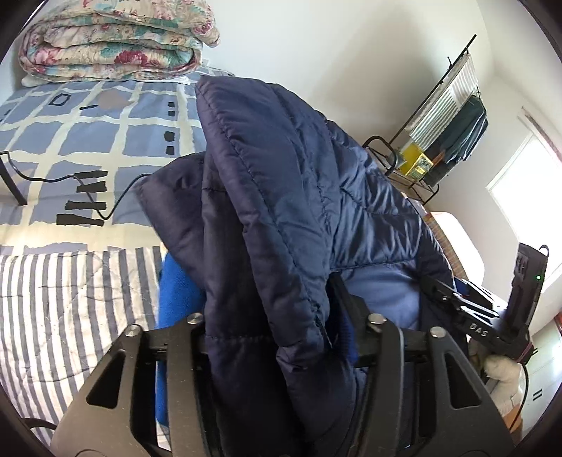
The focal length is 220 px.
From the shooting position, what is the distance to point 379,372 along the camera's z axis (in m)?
0.047

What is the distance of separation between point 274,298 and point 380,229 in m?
0.135

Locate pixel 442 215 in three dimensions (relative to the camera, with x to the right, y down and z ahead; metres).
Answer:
(1.325, -0.039, 1.418)

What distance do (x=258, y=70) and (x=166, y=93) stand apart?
28.54 inches

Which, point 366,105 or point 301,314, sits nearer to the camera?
point 301,314

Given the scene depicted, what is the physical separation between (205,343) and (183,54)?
30.49 inches

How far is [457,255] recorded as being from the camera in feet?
3.499

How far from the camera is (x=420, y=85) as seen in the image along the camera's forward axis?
4.491 ft

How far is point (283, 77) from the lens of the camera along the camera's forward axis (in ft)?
3.621

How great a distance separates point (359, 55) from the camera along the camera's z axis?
3.529 feet

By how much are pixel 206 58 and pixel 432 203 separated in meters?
3.160

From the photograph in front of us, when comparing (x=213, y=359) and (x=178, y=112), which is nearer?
(x=213, y=359)

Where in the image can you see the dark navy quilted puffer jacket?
(281, 211)

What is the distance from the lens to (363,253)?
6.46 inches

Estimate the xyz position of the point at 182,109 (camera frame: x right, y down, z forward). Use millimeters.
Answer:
(-261, -291, 475)

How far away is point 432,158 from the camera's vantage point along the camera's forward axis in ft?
5.724

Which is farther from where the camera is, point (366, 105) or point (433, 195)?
point (433, 195)

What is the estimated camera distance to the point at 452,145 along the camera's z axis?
146.1 centimetres
